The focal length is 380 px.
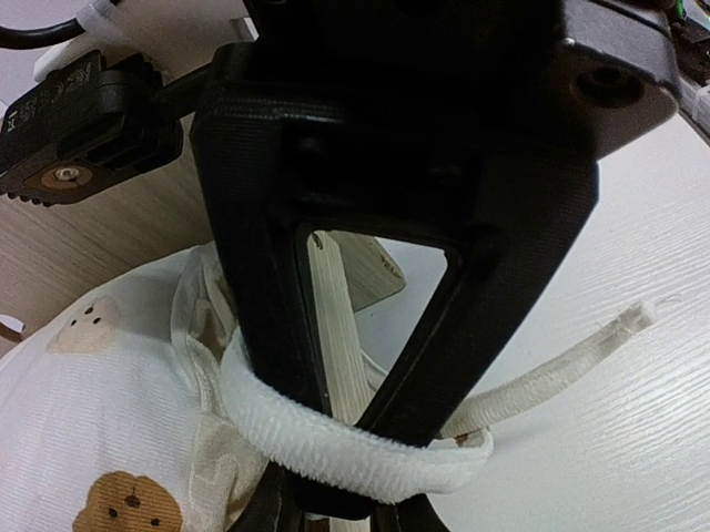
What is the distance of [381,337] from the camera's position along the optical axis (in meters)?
0.260

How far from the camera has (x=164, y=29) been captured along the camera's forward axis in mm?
67

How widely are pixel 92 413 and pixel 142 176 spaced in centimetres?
11.0

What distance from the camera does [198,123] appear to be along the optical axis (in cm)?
5.0

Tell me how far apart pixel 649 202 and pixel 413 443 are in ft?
0.807

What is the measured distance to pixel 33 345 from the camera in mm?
127

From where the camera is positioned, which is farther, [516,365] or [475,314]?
[516,365]

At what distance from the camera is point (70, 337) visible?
123 mm

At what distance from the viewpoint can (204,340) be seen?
135 mm

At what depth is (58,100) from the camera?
0.208ft

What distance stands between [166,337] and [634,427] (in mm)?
231

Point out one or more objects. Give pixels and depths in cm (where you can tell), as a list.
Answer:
- cream ribbed tie (340,331)
- white fuzzy strap (334,438): 6.1 cm

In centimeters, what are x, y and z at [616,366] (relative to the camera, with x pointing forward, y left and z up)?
(16.7, -15.2, -6.0)

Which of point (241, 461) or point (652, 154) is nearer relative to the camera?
point (241, 461)

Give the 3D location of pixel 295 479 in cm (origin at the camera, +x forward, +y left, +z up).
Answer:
(6.4, 0.9, -4.2)

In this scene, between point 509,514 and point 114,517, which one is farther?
point 509,514

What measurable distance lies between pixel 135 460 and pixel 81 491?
0.023 metres

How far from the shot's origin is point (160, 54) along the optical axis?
74 millimetres
